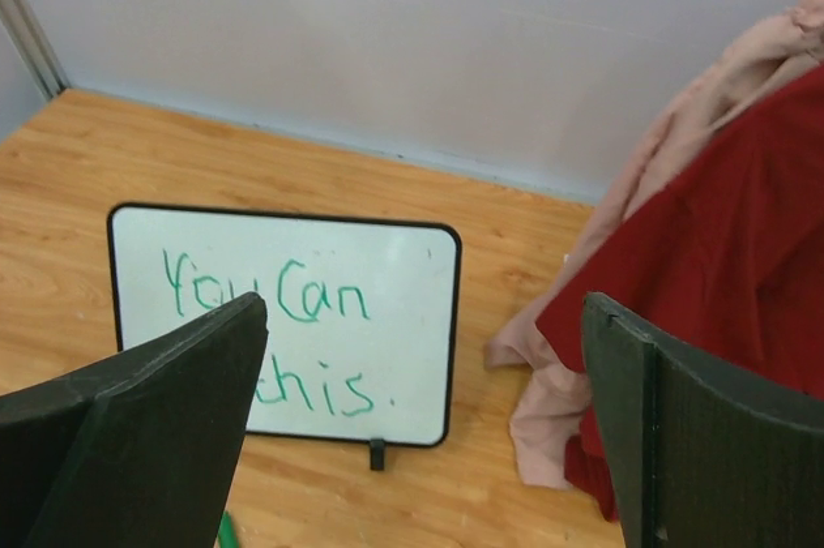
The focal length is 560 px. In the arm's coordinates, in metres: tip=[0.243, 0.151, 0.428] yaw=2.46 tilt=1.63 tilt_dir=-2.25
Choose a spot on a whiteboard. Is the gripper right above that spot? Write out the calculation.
Whiteboard: at (351, 277)
Spot straight below the gripper: below the picture
Gap right in the picture ≈ -0.061 m
Gap up in the picture ≈ 0.209 m
Picture right, in the arm's axes = (cos(yaw), sin(yaw)) = (cos(2.46), sin(2.46)) = (-0.777, 0.630)
Picture up, in the arm's axes = (-sin(yaw), cos(yaw)) = (-0.630, -0.777)
Move = gap right · picture right + gap up · picture up = -0.061 · (-0.777, 0.630) + 0.209 · (-0.630, -0.777) = (-0.084, -0.201) m
Goal = tip + move = (0.243, 0.151) + (-0.084, -0.201) = (0.159, -0.050) m
Distance to move = √((-0.084)² + (-0.201)²) = 0.218 m
Lined up (within 0.02 m)? 0.218 ≥ 0.02, so no
